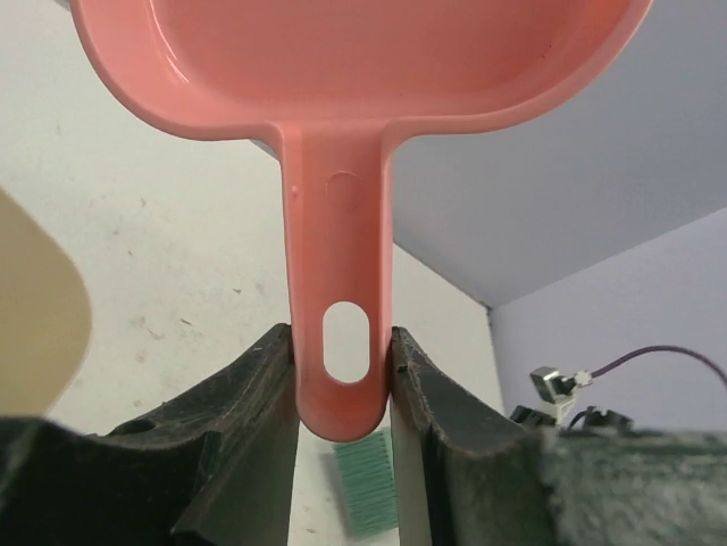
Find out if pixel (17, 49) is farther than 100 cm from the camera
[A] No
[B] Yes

[A] No

